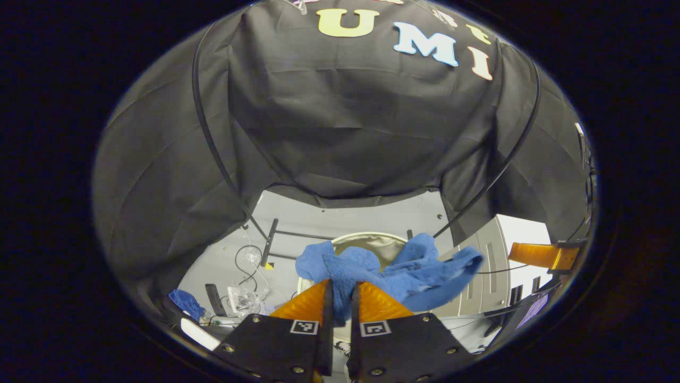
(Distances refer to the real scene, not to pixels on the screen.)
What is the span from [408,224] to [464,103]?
0.915 m

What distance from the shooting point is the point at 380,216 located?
104.4cm

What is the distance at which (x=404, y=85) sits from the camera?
23.33 inches

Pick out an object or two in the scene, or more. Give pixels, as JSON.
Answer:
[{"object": "blue garment", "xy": [393, 271]}, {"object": "laundry hamper", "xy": [366, 242]}]

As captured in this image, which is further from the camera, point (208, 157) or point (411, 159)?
point (411, 159)

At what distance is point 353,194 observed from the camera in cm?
106.2

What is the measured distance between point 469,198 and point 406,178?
0.569 metres

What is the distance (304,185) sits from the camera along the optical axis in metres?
1.037

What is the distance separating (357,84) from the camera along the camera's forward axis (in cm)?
61.3

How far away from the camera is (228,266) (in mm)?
743

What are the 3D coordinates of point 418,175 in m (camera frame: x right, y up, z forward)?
(0.524, 0.139, 1.047)

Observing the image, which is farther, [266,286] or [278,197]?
[278,197]

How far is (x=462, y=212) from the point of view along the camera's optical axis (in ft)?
1.725

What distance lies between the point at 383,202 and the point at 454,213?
0.607 m

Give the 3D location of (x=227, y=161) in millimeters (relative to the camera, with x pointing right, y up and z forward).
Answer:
(-606, 191, 745)

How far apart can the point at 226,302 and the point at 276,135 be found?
110.4 cm

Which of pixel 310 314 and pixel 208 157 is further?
pixel 208 157

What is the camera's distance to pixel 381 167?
966mm
